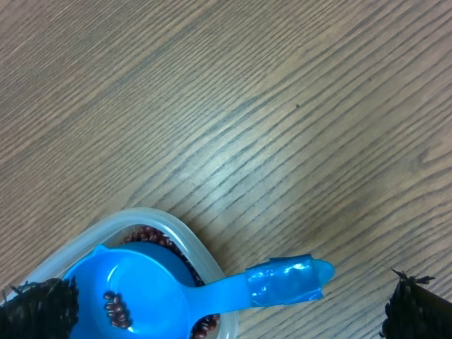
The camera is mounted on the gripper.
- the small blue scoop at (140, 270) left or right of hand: left
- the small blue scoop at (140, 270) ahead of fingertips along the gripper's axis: 4.4 inches
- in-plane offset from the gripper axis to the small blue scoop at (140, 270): 2.7 inches to the left and 3.4 inches down
